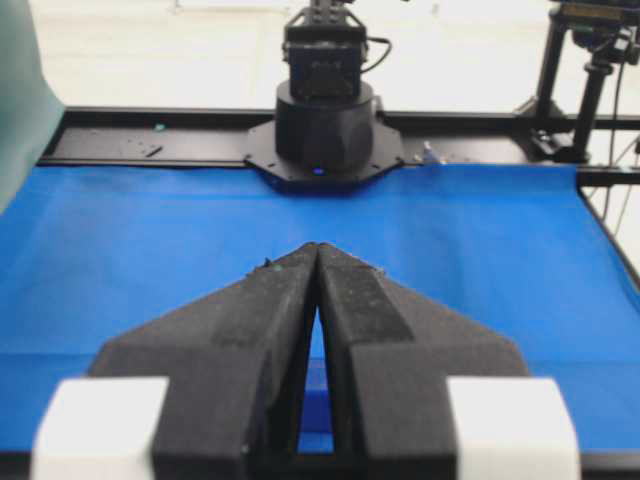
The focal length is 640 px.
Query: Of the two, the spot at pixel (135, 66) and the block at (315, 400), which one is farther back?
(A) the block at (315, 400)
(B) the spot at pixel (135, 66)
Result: B
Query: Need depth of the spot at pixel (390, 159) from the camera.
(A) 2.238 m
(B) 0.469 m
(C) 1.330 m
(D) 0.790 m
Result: D
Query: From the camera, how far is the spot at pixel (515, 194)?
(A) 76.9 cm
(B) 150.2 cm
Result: A
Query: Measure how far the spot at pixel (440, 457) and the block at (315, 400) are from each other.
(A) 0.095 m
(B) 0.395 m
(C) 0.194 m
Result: B
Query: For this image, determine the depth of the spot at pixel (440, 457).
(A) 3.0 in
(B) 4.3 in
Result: A
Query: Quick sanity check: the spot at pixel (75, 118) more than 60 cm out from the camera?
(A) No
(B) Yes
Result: B
